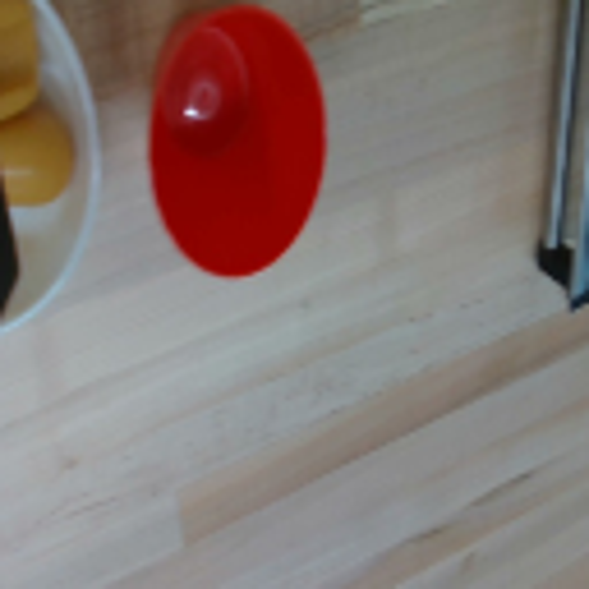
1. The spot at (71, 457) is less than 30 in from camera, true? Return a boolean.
True
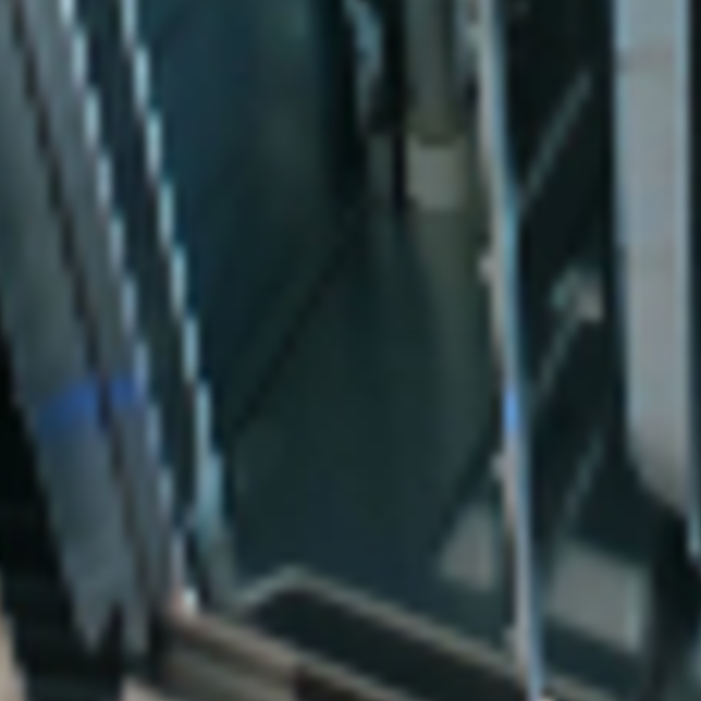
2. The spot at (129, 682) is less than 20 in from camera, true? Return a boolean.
True
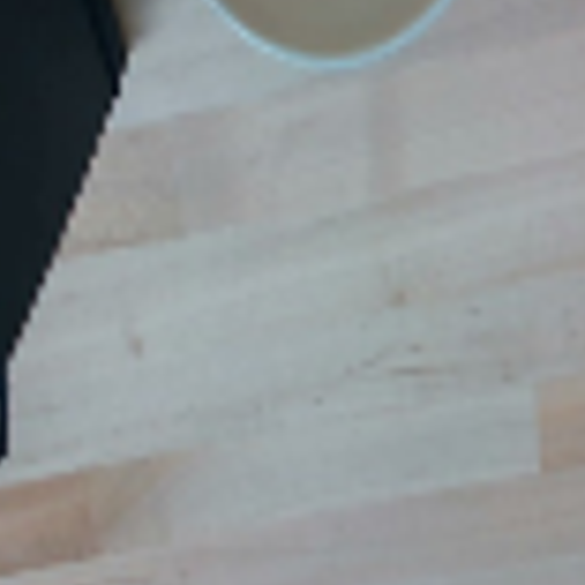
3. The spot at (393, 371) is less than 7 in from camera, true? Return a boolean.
False
